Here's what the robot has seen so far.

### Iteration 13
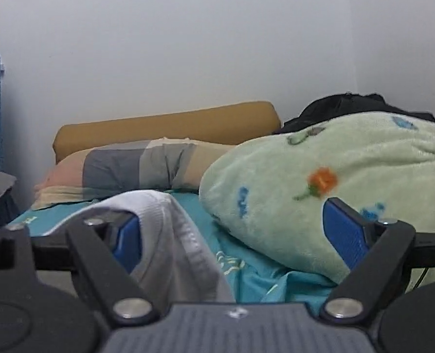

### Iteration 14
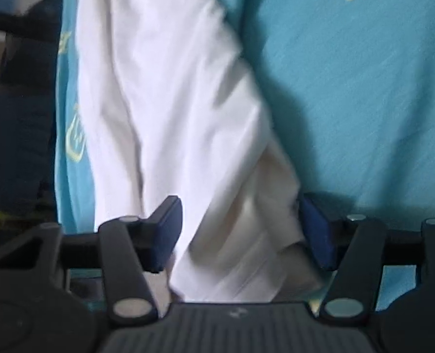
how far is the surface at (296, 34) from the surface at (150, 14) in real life about 0.5 feet
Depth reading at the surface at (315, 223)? about 0.4 feet
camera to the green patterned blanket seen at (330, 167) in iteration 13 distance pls about 1.6 feet
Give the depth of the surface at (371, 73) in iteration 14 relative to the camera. about 0.5 feet
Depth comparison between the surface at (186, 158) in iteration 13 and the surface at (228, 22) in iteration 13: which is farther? the surface at (228, 22) in iteration 13
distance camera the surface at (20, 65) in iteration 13 about 4.4 feet
